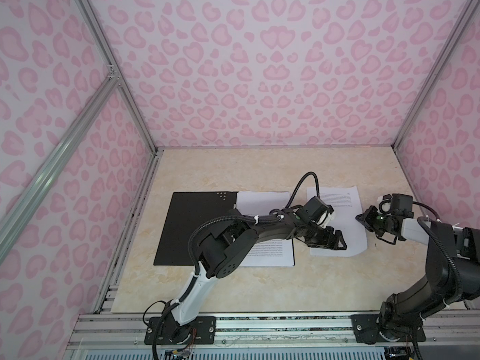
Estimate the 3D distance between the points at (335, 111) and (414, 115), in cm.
33.7
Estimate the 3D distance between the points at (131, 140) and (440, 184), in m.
1.273
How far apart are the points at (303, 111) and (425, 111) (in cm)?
50.0
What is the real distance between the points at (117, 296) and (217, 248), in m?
0.523
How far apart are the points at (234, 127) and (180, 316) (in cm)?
78.8
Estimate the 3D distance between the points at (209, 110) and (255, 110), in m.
0.202
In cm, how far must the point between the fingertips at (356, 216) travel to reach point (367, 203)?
9.4
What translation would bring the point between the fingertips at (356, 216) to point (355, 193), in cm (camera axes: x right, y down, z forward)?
2.2, -8.4, 7.4
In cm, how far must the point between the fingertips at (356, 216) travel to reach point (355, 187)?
14.2
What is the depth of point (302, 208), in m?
0.772
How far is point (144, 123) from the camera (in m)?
1.144
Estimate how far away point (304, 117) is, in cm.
114.3
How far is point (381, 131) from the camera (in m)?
1.208
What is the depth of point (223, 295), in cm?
82.0
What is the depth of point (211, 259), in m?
0.542
